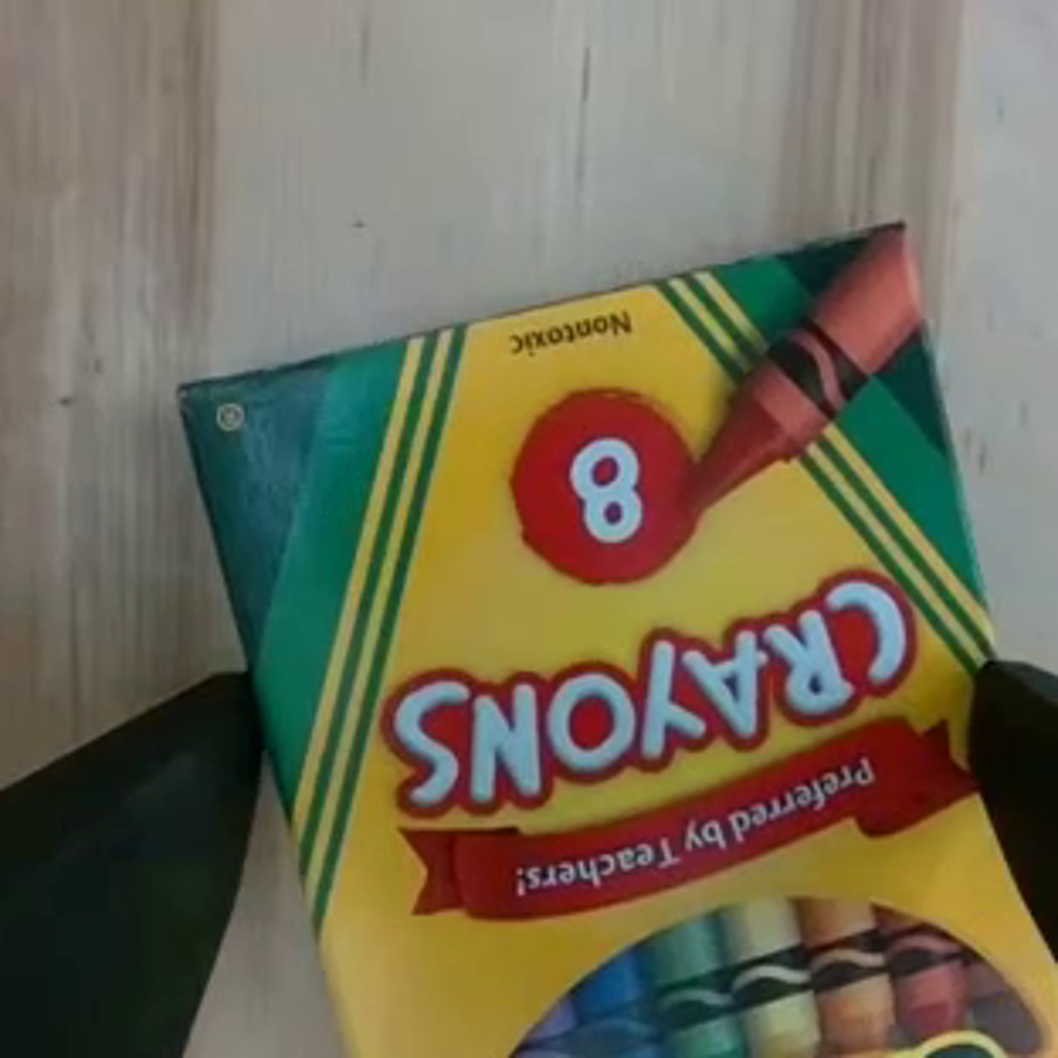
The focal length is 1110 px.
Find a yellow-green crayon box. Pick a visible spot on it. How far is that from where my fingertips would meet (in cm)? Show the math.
Where the fingertips would meet: pixel (644, 731), depth ≈ 10.9 cm
Yellow-green crayon box: pixel (683, 941), depth ≈ 9.8 cm
Ahead = object depth − fingertip depth = 9.8 − 10.9 = -1.1 cm
Right of the fingertips ≈ 0.2 cm
Down from the fingertips ≈ 1.7 cm
Total distance = √(ahead² + right² + down²) = √((-1.1)² + 0.2² + 1.7²) = 2.0 cm
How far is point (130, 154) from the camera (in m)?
0.104
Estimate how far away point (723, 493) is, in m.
0.098
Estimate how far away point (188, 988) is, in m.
0.088
